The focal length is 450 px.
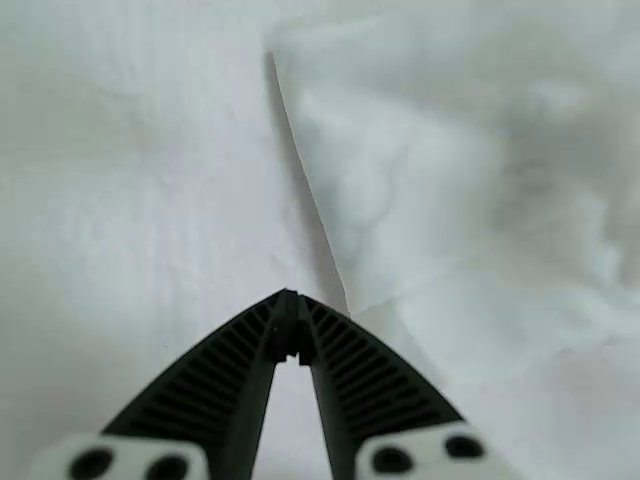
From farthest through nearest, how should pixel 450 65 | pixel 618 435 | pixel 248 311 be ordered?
pixel 618 435, pixel 450 65, pixel 248 311

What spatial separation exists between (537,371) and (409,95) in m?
0.138

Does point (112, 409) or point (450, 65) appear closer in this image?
point (450, 65)

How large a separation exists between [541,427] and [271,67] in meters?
0.206

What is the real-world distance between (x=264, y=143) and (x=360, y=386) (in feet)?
0.394

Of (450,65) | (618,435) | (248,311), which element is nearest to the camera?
(248,311)

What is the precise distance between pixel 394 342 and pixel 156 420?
14.1 cm

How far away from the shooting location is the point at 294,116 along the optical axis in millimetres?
183

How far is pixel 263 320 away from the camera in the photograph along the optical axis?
4.61 inches

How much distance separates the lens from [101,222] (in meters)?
0.197

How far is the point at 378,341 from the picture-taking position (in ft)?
0.351

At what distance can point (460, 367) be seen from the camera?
21.0cm

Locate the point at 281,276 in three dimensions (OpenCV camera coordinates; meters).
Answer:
(-0.017, 0.016, 0.200)

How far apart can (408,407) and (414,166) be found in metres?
0.119

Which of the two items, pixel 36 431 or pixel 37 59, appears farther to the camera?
pixel 36 431

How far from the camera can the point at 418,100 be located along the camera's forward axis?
0.179 metres

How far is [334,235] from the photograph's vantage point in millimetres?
195

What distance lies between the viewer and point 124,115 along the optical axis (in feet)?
0.605

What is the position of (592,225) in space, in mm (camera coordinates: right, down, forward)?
(114, -6, 190)

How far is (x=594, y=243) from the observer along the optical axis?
0.192 meters

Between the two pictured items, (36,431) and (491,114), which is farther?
(36,431)

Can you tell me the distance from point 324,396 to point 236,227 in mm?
114

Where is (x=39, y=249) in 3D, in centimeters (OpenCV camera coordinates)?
(-12.4, 0.4, 20.1)
